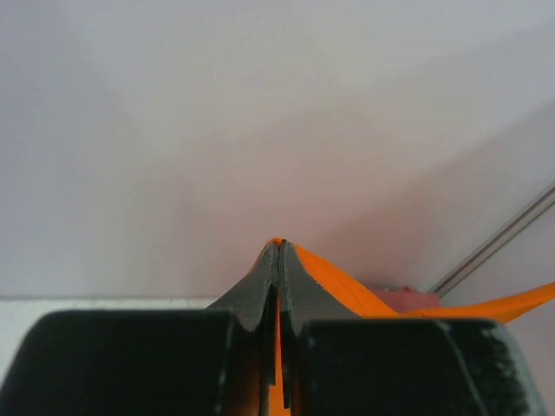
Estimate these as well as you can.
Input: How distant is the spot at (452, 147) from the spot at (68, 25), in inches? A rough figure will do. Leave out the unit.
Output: 22
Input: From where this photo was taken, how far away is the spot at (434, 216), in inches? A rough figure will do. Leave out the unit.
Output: 27
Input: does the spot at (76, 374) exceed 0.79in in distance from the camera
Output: yep
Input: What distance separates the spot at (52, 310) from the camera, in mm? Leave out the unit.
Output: 618
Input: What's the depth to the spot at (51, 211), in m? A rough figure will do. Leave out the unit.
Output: 0.47
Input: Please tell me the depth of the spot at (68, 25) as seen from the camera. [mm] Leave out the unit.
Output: 328
